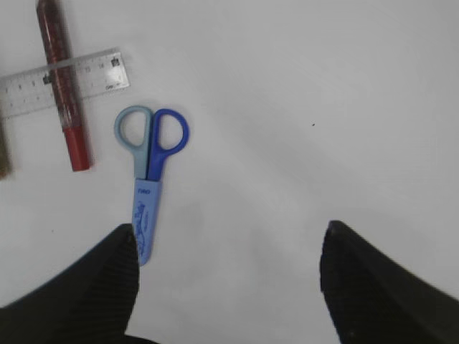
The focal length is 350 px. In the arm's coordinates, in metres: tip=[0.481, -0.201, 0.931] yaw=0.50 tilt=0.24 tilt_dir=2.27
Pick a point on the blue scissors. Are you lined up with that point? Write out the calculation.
Blue scissors: pixel (146, 172)
Going straight down, the gripper lands at: (233, 156)
Gap right in the image ~ -0.065 m
Gap up in the image ~ -0.010 m
Image right, in the arm's axes = (cos(yaw), sin(yaw)) = (cos(0.50), sin(0.50)) = (0.878, 0.479)
Image up, in the arm's axes = (-sin(yaw), cos(yaw)) = (-0.479, 0.878)
Move = gap right * image right + gap up * image up = -0.065 * (0.878, 0.479) + (-0.010) * (-0.479, 0.878) = (-0.052, -0.040) m
Target = tip + move = (0.481, -0.201) + (-0.052, -0.040) = (0.429, -0.241) m
Length of the move = sqrt((-0.052)**2 + (-0.040)**2) = 0.066 m
Lined up (within 0.02 m)? 0.066 >= 0.02, so no
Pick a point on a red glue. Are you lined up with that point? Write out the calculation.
Red glue: pixel (63, 85)
Going straight down, the gripper lands at: (233, 156)
Gap right in the image ~ -0.120 m
Gap up in the image ~ 0.052 m
Image right, in the arm's axes = (cos(yaw), sin(yaw)) = (cos(0.50), sin(0.50)) = (0.878, 0.479)
Image up, in the arm's axes = (-sin(yaw), cos(yaw)) = (-0.479, 0.878)
Move = gap right * image right + gap up * image up = -0.120 * (0.878, 0.479) + 0.052 * (-0.479, 0.878) = (-0.130, -0.012) m
Target = tip + move = (0.481, -0.201) + (-0.130, -0.012) = (0.351, -0.213) m
Length of the move = sqrt((-0.130)**2 + (-0.012)**2) = 0.131 m
Lined up (within 0.02 m)? 0.131 >= 0.02, so no
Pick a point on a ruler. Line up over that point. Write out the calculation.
Ruler: pixel (26, 89)
Going straight down, the gripper lands at: (233, 156)
Gap right in the image ~ -0.152 m
Gap up in the image ~ 0.049 m
Image right, in the arm's axes = (cos(yaw), sin(yaw)) = (cos(0.50), sin(0.50)) = (0.878, 0.479)
Image up, in the arm's axes = (-sin(yaw), cos(yaw)) = (-0.479, 0.878)
Move = gap right * image right + gap up * image up = -0.152 * (0.878, 0.479) + 0.049 * (-0.479, 0.878) = (-0.157, -0.030) m
Target = tip + move = (0.481, -0.201) + (-0.157, -0.030) = (0.324, -0.231) m
Length of the move = sqrt((-0.157)**2 + (-0.030)**2) = 0.160 m
Lined up before moving (within 0.02 m)? 0.160 >= 0.02, so no
